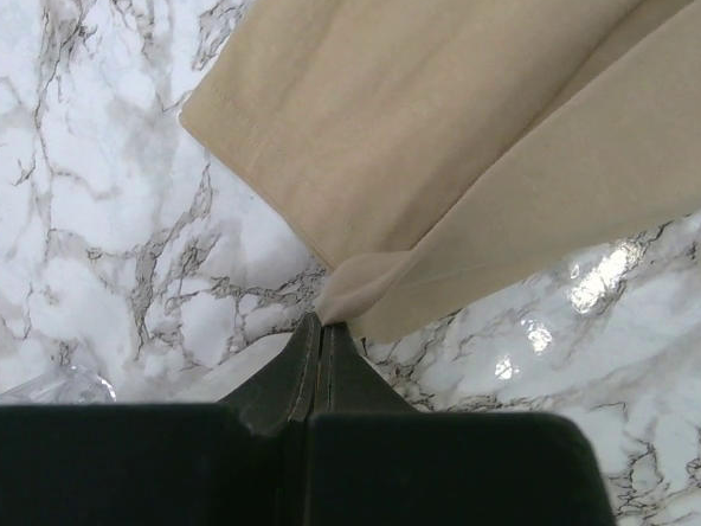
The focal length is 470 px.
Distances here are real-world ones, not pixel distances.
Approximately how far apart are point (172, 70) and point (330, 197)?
0.116 metres

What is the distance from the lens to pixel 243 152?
247 mm

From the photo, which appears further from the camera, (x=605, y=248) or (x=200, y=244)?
(x=200, y=244)

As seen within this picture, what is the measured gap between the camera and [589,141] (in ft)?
0.598

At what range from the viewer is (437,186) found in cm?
23.2

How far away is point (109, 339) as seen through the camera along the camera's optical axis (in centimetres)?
33.3

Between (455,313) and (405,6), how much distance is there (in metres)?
0.153

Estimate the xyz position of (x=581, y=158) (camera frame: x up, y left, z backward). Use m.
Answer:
(0.042, -0.092, -0.184)

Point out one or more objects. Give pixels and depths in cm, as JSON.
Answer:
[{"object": "cloth", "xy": [438, 132], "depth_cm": 22.4}]

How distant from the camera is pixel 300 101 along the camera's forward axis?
0.237 m

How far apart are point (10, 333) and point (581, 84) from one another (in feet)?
1.405

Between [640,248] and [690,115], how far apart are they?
6.3cm

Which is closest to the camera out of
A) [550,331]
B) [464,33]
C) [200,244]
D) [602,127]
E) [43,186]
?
[602,127]

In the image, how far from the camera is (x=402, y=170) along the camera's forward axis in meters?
0.234

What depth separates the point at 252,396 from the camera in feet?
0.269

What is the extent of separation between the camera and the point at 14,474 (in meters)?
0.030

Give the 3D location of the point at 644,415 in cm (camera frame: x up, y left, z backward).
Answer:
(-7.8, -15.1, -23.6)

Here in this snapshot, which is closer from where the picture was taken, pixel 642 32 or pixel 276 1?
pixel 642 32
